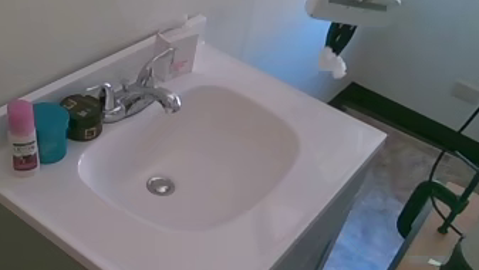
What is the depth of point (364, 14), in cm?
114.8
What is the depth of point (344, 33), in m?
1.18
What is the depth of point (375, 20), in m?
1.16
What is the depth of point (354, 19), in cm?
115.0
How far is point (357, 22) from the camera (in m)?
1.16
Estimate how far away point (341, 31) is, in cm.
117.3
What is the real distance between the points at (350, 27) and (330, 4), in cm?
8.4
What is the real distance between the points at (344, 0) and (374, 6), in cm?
7.2
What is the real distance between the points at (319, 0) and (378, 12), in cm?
14.3
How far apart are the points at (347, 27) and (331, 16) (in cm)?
5.6
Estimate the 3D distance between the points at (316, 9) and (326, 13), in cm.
2.6
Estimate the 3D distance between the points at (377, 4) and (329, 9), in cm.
10.7
